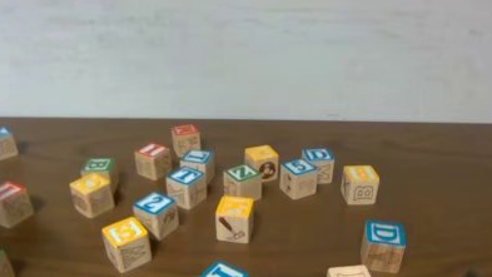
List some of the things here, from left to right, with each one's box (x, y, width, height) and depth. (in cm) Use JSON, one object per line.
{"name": "wooden alphabet block", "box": [70, 173, 44, 45], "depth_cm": 39.3}
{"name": "wooden alphabet block", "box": [103, 217, 48, 56], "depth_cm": 32.7}
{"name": "wooden alphabet block", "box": [133, 192, 46, 47], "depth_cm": 36.2}
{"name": "wooden alphabet block", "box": [134, 143, 38, 37], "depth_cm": 45.2}
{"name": "wooden alphabet block", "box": [167, 167, 40, 42], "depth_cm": 40.1}
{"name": "wooden alphabet block", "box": [172, 124, 30, 33], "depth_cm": 50.3}
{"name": "wooden alphabet block", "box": [180, 150, 35, 34], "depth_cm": 43.9}
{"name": "wooden alphabet block", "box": [215, 196, 39, 47], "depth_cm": 35.7}
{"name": "wooden alphabet block", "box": [244, 145, 35, 37], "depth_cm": 44.6}
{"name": "wooden alphabet block", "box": [280, 159, 38, 40], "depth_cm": 42.0}
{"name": "wooden alphabet block", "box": [303, 148, 31, 36], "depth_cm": 44.4}
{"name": "wooden alphabet block", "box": [341, 165, 38, 39], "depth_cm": 41.0}
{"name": "wooden alphabet block", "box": [361, 221, 46, 52], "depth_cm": 32.5}

